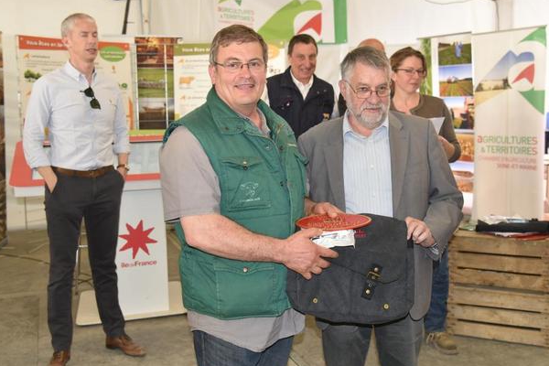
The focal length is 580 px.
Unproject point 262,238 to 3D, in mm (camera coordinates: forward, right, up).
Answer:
(1548, -33, -147)

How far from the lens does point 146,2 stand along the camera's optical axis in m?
6.81

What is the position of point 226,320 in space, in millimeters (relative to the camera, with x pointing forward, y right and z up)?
(1621, -133, -382)

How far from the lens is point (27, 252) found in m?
5.82

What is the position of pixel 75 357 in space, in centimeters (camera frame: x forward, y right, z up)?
(339, -116, -102)

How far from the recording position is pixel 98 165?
10.4 ft

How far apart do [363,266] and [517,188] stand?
5053 millimetres

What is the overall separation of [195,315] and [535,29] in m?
5.55

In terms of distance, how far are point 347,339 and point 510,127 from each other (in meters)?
4.85

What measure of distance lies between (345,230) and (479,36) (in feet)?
17.9

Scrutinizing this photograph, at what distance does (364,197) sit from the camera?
2068 millimetres

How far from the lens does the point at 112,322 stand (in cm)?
346

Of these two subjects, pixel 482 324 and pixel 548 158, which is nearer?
pixel 482 324

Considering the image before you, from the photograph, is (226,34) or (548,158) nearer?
(226,34)

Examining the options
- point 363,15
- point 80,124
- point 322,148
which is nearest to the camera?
point 322,148

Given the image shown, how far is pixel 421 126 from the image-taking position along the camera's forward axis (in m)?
2.11

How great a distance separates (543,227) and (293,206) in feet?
8.06

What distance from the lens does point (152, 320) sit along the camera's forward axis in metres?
3.97

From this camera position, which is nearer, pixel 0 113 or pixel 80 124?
pixel 80 124

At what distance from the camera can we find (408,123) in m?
2.10

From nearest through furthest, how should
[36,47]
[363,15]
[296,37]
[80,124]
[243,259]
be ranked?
[243,259]
[80,124]
[296,37]
[36,47]
[363,15]

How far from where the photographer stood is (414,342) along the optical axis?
208 centimetres

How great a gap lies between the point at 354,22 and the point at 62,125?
568 centimetres
